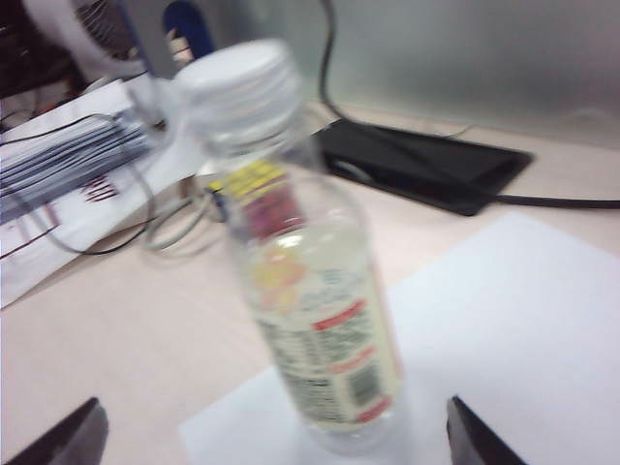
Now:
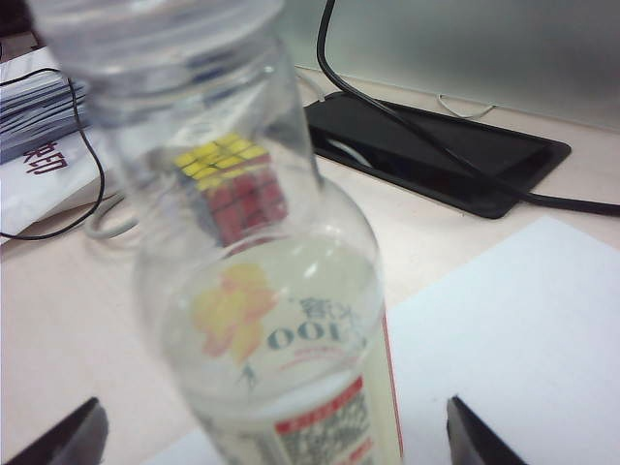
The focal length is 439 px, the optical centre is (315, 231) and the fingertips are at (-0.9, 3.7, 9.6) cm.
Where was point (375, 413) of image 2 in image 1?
[376, 328]
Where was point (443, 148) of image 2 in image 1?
[426, 162]
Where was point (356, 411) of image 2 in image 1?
[363, 321]
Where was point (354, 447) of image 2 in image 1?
[364, 346]
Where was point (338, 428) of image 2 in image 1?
[352, 331]
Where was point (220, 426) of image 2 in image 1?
[279, 330]
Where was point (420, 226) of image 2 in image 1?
[412, 224]
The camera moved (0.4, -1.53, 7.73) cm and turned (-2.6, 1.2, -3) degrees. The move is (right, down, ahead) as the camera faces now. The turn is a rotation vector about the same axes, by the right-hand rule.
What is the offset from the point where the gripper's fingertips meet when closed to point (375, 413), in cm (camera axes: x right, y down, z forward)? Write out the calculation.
Match in image 1: (376, 328)
Lens distortion: small
With the camera's turn undone = (376, 328) rotated by (2.6, -1.2, 3) degrees = (362, 310)
Disparity in y = 310 - 413 = -103 px
Pixels from centre = 310 - 231 = 79 px
Depth = (focal length * move down - pixels from centre * move ahead) / disparity = (439 * (-1.53) - 79 * 7.73) / (-103) = (-671.67 - 610.67) / (-103) = -1282.34 / (-103) = 12.4 cm
Right of the camera = (x - centre x) * depth / focal length = (375 - 315) * 12.4 / 439 = 1.7 cm
Down from the camera = (y - centre y) * depth / focal length = (413 - 231) * 12.4 / 439 = 5.1 cm
Offset = (right, down, depth) - fingertips = (1.7, 5.1, 12.4) - (-0.9, 3.7, 9.6) = (2.6, 1.4, 2.8) cm
Between the fingers? no
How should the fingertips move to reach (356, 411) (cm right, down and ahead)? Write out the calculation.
Match in image 1: (363, 321)
Lens distortion: small
With the camera's turn undone = (363, 321) rotated by (2.6, -1.2, 3) degrees = (349, 302)
Disparity in y = 302 - 411 = -109 px
Pixels from centre = 302 - 231 = 71 px
Depth = (focal length * move down - pixels from centre * move ahead) / disparity = (439 * (-1.53) - 71 * 7.73) / (-109) = (-671.67 - 548.83) / (-109) = -1220.5 / (-109) = 11.2 cm
Right of the camera = (x - centre x) * depth / focal length = (356 - 315) * 11.2 / 439 = 1.0 cm
Down from the camera = (y - centre y) * depth / focal length = (411 - 231) * 11.2 / 439 = 4.6 cm
Offset = (right, down, depth) - fingertips = (1.0, 4.6, 11.2) - (-0.9, 3.7, 9.6) = (1.9, 0.9, 1.6) cm
Between the fingers? maybe
